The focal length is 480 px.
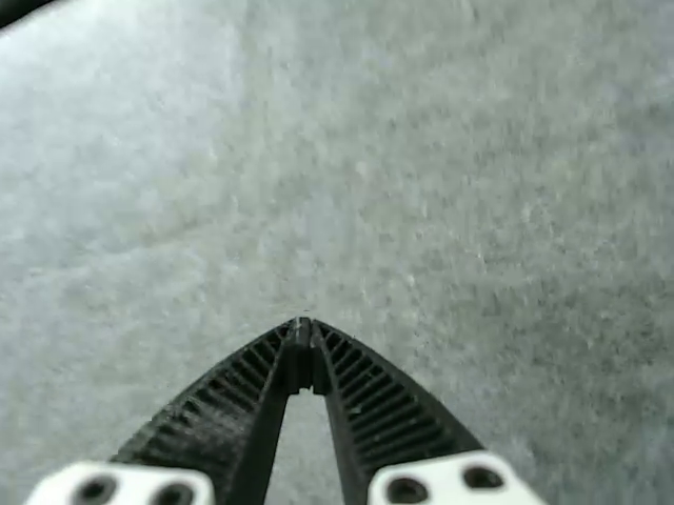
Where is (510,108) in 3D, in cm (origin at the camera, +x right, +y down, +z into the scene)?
(8.4, -6.3, 21.8)

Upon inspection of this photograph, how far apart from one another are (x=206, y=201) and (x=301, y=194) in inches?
2.29

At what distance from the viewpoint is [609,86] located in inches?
8.06

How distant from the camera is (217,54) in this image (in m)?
0.317

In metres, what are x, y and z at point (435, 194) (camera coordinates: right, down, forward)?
(0.049, -0.024, 0.214)

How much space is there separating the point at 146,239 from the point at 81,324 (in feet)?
0.188

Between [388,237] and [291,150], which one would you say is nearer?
[388,237]

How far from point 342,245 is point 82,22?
1.087 ft

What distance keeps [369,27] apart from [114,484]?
10.44 inches

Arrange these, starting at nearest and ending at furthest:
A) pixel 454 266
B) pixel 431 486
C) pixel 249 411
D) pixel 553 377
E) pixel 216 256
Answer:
pixel 431 486 → pixel 249 411 → pixel 553 377 → pixel 454 266 → pixel 216 256

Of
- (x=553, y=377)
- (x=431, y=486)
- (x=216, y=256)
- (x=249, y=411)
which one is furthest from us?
(x=216, y=256)

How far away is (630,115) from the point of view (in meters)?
0.196

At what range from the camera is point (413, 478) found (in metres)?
0.074

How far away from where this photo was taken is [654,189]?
18.1 cm

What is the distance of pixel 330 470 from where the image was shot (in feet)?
0.598

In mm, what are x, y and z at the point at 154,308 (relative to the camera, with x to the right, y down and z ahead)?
(-88, 32, 247)

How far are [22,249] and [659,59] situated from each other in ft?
1.189

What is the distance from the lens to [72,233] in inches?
11.72

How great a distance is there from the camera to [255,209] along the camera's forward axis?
250mm

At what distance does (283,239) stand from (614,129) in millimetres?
150

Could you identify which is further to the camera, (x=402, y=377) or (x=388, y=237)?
(x=388, y=237)

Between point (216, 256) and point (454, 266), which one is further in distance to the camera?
point (216, 256)

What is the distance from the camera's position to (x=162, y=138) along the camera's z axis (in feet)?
0.994
